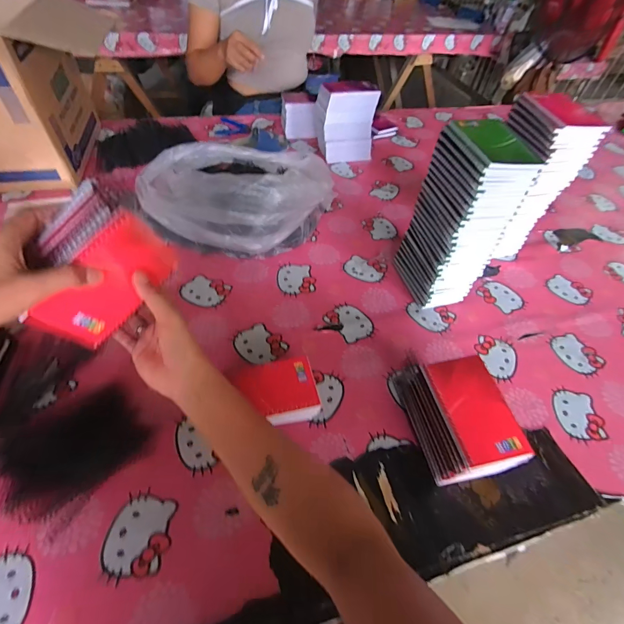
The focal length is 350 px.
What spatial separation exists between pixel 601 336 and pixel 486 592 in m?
0.98

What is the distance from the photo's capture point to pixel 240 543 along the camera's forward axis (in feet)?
1.37

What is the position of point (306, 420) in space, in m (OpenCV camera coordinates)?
(-0.007, 0.158, 0.510)

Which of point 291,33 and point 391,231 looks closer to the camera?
point 391,231

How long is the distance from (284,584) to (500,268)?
2.266 ft

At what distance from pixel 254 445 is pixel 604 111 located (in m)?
2.02

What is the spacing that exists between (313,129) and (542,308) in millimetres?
773

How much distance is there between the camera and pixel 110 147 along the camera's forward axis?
38.21 inches

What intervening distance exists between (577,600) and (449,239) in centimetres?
140.5

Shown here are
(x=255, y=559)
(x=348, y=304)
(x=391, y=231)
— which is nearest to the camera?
(x=255, y=559)

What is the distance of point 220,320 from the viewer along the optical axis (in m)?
0.61

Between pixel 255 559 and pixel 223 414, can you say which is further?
pixel 255 559

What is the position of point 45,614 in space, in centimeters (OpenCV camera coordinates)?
(-27.6, 31.4, 36.4)

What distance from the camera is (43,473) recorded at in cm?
44.4

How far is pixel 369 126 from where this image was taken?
0.94 metres

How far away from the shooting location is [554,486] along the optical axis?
19.11 inches

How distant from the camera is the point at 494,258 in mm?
781

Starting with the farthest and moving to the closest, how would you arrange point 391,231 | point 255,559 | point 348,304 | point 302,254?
point 391,231 → point 302,254 → point 348,304 → point 255,559

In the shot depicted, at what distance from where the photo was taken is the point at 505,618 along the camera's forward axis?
1114 mm

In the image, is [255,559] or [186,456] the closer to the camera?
[255,559]

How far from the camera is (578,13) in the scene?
4.959 ft

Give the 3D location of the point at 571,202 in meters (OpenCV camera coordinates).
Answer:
(0.720, -0.305, 0.973)

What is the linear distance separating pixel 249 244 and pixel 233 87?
77.4 cm
